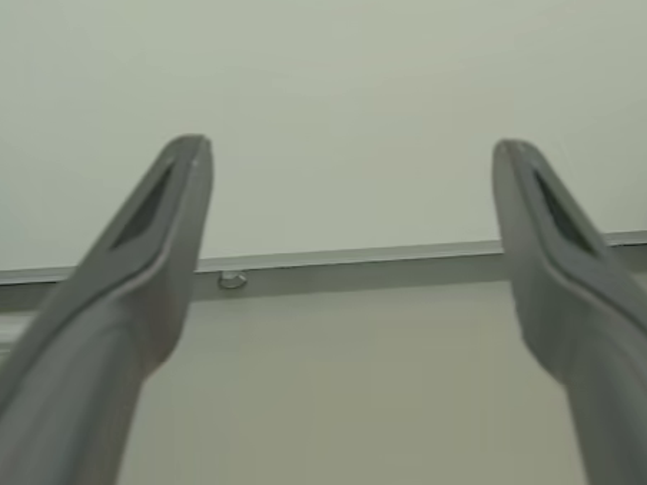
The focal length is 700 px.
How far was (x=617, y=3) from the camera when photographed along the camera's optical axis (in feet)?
2.438

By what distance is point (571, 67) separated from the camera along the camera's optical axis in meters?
0.783

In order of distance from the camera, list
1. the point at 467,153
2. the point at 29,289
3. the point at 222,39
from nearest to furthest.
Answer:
the point at 222,39, the point at 467,153, the point at 29,289

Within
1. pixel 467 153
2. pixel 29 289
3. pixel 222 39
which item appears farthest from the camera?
pixel 29 289

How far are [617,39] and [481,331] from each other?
1.258 feet

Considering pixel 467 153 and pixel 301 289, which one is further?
pixel 301 289

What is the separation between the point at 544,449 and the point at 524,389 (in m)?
0.080

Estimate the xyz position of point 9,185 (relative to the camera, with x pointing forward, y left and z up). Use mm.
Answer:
(824, 368, 67)

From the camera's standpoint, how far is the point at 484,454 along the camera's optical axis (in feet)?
2.437

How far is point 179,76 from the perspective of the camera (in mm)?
762

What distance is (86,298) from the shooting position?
0.258ft

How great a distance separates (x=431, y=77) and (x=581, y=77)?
177mm

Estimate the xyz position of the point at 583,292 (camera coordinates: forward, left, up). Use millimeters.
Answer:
(81, -30, -6)

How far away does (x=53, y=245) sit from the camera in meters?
0.875

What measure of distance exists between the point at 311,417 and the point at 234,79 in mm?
377

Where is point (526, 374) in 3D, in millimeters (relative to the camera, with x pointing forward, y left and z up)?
(824, -230, -146)

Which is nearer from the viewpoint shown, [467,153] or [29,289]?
[467,153]

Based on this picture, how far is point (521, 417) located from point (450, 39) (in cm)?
41.3

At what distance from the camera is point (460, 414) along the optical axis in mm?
786

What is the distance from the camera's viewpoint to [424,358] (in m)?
0.855

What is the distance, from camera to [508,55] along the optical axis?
0.770 m

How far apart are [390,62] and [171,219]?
0.713 m

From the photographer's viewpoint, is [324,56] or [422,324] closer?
[324,56]
